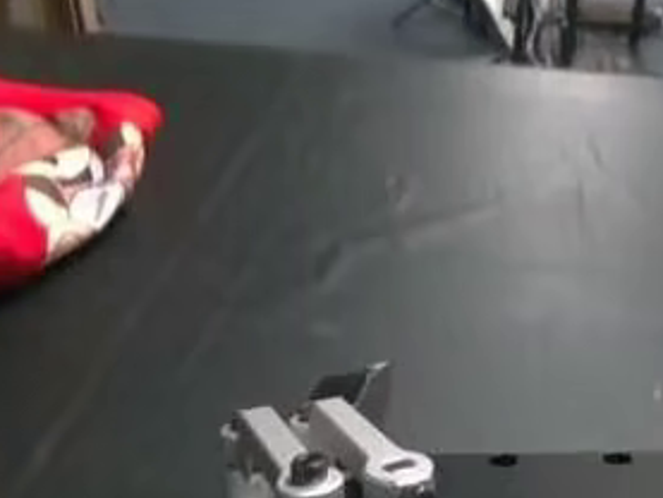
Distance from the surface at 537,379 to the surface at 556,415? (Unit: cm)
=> 2.8 cm
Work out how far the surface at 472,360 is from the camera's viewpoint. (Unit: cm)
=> 44.7 cm
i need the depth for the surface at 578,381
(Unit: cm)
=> 42.5 cm
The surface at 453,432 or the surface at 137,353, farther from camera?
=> the surface at 137,353
